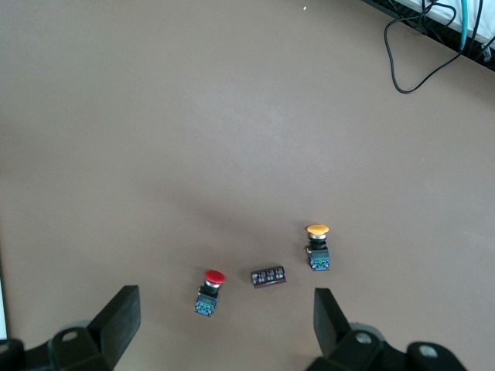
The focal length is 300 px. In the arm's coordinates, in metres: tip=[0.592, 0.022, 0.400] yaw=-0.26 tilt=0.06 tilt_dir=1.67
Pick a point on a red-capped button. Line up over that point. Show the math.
Red-capped button: at (213, 277)
Spot straight below the gripper: (246, 205)
Error right in the image ≈ -0.062 m
Error up in the image ≈ -0.131 m
Image right, in the arm's axes = (cos(yaw), sin(yaw)) = (cos(-0.26), sin(-0.26)) = (0.966, -0.257)
Image up, in the arm's axes = (-sin(yaw), cos(yaw)) = (0.257, 0.966)
Move = error right × image right + error up × image up = -0.062 × (0.966, -0.257) + (-0.131) × (0.257, 0.966) = (-0.094, -0.111) m
New position = tip + move = (0.592, 0.022) + (-0.094, -0.111) = (0.498, -0.089) m
Length of the move = √((-0.094)² + (-0.111)²) = 0.145 m
Lined up before the move (within 0.02 m)? 0.145 ≥ 0.02, so no
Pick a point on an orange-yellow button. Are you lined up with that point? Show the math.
Orange-yellow button: at (317, 229)
Spot straight below the gripper: (246, 205)
Error right in the image ≈ 0.128 m
Error up in the image ≈ -0.042 m
Image right, in the arm's axes = (cos(yaw), sin(yaw)) = (cos(-0.26), sin(-0.26)) = (0.966, -0.257)
Image up, in the arm's axes = (-sin(yaw), cos(yaw)) = (0.257, 0.966)
Move = error right × image right + error up × image up = 0.128 × (0.966, -0.257) + (-0.042) × (0.257, 0.966) = (0.113, -0.073) m
New position = tip + move = (0.592, 0.022) + (0.113, -0.073) = (0.705, -0.051) m
Length of the move = √(0.113² + (-0.073)²) = 0.135 m
Lined up (within 0.02 m)? 0.135 ≥ 0.02, so no
